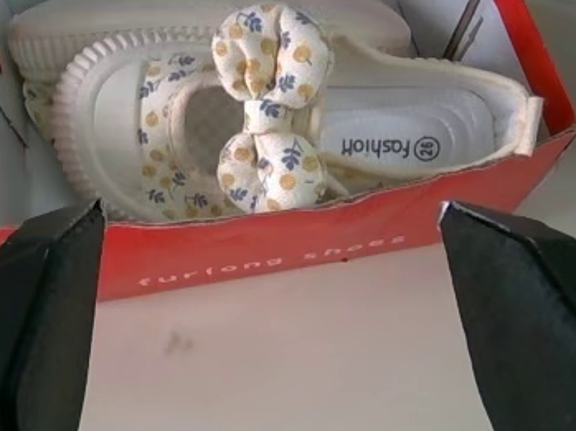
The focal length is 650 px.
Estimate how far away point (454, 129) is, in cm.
20.7
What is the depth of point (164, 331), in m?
0.241
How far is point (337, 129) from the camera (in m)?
0.211
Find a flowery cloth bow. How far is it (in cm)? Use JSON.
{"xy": [274, 58], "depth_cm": 19.1}
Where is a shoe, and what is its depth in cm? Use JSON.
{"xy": [281, 114], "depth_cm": 19.4}
